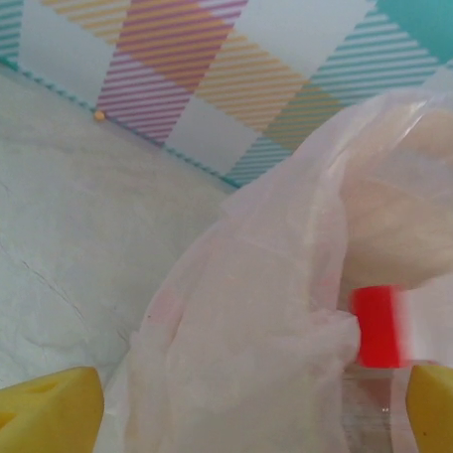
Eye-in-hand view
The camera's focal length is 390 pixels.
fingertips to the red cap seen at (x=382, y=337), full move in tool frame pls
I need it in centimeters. The gripper should go 4.7 centimeters right, 2.1 centimeters down and 4.3 centimeters forward.
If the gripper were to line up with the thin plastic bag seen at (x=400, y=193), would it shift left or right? Looks like right.
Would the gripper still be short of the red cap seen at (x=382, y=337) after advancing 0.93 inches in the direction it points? yep
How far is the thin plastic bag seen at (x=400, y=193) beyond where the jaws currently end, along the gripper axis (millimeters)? About 147 millimeters.
